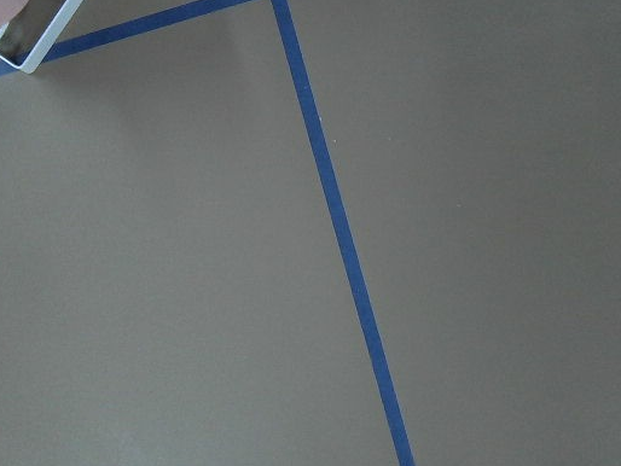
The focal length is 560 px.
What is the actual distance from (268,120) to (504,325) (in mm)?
206

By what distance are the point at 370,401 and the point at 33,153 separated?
279 mm

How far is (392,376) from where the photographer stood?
14.84 inches

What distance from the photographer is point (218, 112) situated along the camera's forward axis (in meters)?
0.369

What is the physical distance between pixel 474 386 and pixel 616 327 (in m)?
0.101

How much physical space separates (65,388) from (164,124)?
7.51 inches

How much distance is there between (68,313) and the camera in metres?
0.374

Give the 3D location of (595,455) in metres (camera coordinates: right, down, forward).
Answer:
(0.190, 0.149, 0.380)

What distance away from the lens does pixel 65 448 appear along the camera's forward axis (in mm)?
378

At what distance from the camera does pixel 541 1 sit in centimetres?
36.7

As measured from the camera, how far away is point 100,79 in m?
0.368

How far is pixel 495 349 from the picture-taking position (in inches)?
14.82

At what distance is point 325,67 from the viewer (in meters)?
0.368

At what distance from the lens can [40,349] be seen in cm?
37.5

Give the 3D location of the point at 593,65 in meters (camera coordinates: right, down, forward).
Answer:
(0.182, -0.108, 0.369)

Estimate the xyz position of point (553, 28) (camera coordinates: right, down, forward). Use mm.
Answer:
(156, -132, 368)

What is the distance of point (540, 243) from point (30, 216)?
13.33 inches

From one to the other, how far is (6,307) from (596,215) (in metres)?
0.397
